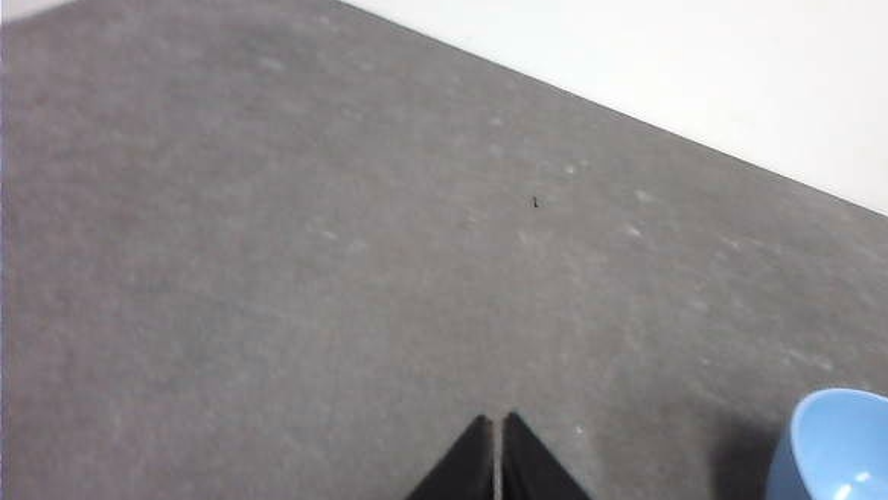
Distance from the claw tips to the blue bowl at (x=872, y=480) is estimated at 26 cm.
